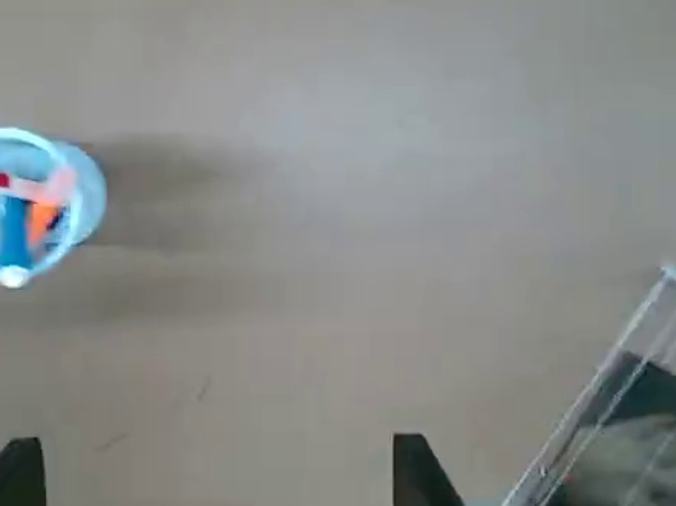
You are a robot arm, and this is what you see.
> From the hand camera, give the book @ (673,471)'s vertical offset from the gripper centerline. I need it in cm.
down by 13.8
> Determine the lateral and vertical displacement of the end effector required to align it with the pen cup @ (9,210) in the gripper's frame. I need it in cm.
left by 15.2 / up by 4.1
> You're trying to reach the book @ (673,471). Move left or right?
right
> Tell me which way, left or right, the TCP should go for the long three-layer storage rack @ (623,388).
right
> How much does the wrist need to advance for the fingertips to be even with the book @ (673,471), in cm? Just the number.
23.4
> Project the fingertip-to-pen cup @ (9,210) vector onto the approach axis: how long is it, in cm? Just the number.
23.4
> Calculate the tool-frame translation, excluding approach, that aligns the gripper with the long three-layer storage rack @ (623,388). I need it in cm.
right by 29.7 / down by 10.5
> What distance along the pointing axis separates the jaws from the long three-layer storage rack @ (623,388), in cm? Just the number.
30.0
